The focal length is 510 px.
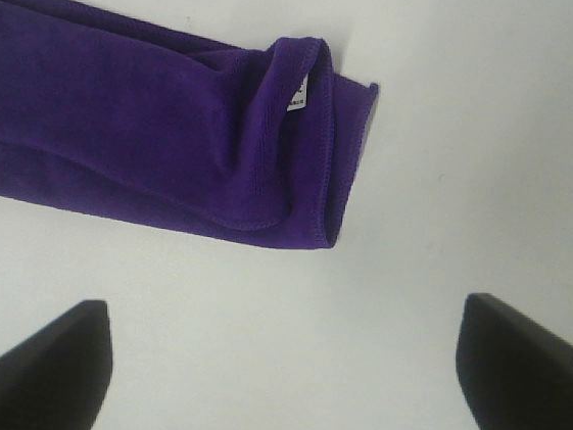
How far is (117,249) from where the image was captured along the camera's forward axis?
0.30m

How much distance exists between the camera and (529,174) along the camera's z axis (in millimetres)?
266

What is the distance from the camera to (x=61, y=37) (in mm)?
280

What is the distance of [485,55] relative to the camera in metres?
0.26

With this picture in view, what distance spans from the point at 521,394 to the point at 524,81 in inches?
8.29

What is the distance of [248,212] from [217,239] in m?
0.03

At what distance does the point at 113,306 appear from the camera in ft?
0.98

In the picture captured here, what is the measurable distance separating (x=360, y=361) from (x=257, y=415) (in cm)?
6.6

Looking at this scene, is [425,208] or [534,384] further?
[425,208]

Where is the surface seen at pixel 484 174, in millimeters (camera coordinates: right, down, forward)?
(103, -21, 268)

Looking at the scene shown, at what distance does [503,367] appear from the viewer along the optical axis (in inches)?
3.99

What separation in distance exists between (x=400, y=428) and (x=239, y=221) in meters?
0.14

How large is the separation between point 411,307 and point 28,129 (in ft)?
0.76

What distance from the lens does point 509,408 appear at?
0.329 feet

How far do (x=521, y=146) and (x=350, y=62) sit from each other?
9.8cm

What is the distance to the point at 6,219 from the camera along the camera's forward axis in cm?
30.3

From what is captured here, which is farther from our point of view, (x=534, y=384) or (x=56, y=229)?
(x=56, y=229)

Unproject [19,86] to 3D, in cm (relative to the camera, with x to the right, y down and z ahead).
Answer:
(-14.7, -7.1, 28.1)

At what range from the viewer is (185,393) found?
0.30 meters

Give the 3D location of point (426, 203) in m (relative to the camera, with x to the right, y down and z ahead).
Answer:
(0.074, -0.006, 0.273)

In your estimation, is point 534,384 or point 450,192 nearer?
point 534,384
